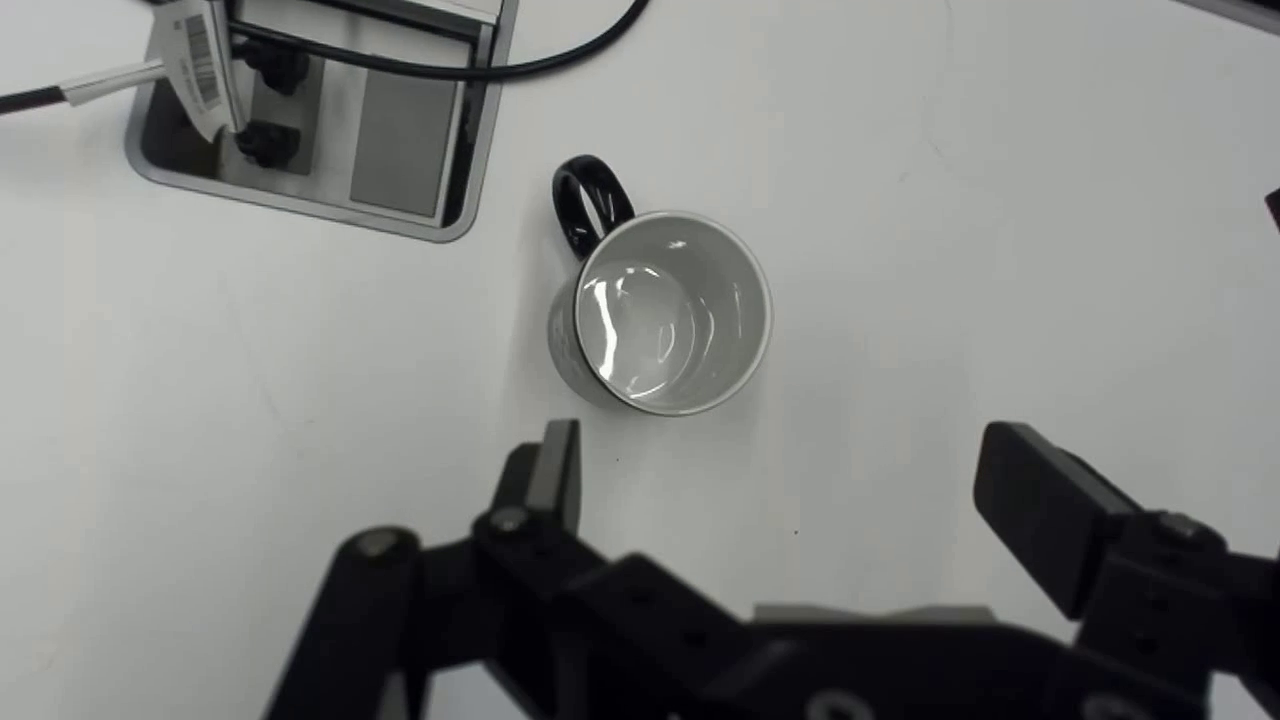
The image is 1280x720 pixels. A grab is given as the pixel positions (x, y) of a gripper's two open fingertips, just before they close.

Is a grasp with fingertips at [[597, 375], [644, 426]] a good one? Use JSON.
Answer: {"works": false, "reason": "finger_hits_object"}

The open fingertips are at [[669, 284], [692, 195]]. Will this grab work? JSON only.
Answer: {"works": true}

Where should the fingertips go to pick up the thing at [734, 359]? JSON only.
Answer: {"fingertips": [[635, 292], [674, 186]]}

